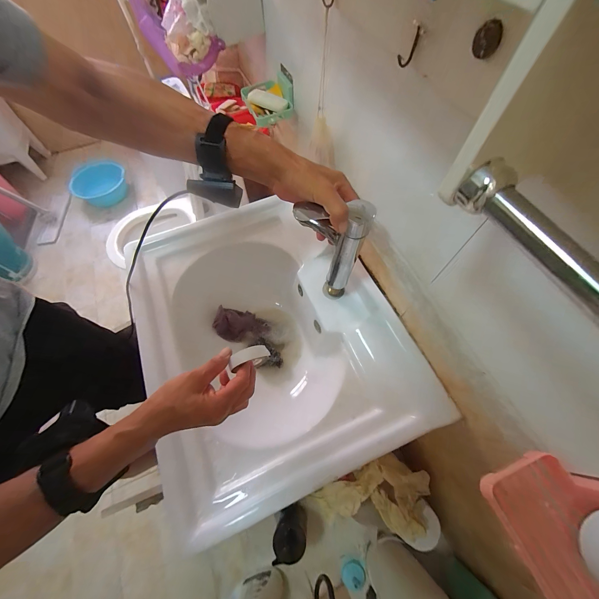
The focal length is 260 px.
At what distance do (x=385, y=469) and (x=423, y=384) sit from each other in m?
0.257

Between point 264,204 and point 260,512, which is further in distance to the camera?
point 264,204

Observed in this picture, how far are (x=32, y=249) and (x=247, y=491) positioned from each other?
210.2 cm

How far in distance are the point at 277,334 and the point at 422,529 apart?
0.527 m

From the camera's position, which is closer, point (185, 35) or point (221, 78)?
point (185, 35)

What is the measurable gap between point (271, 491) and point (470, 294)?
40.2 centimetres

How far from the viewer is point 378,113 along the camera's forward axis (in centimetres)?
37.1

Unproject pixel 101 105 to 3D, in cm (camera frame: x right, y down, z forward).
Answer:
(-21.9, -21.4, 28.8)

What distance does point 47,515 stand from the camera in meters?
0.267

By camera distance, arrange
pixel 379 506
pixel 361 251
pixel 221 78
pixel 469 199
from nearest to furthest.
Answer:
pixel 469 199, pixel 361 251, pixel 379 506, pixel 221 78

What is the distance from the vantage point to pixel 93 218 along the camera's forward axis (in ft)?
5.998

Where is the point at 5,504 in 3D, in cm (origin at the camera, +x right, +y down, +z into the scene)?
(-28.9, 20.2, 25.6)

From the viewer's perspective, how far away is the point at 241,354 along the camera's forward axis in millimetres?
372

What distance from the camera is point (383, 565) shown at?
585 millimetres

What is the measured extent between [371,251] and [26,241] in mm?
2172

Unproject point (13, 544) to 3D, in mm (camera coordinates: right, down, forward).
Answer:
(-269, 231, 245)

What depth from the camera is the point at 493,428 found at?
14.17 inches

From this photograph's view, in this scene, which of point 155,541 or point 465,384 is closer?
point 465,384

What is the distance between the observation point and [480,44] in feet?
0.629

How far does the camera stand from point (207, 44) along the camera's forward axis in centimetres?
53.6

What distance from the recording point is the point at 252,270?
66.8 centimetres

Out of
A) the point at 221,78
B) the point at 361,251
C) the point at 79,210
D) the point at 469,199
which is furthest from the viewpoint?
the point at 79,210

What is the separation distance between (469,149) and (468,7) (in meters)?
0.151
